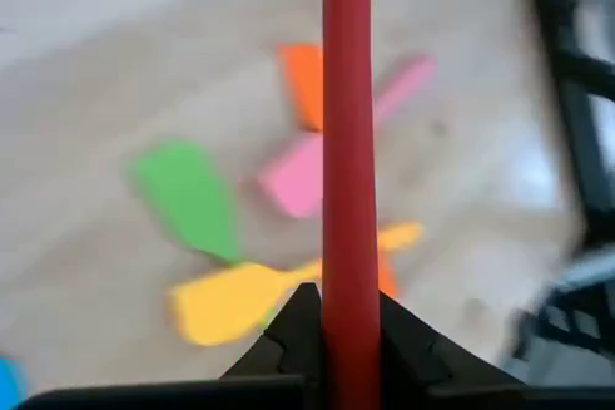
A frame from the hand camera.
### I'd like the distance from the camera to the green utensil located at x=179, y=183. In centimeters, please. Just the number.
21.2

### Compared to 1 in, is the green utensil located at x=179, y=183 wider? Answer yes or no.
Yes

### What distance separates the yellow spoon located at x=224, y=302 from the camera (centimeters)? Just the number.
22.0

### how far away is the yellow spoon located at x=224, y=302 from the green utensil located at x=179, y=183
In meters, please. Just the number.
0.068

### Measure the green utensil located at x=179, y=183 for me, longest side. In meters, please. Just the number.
0.072

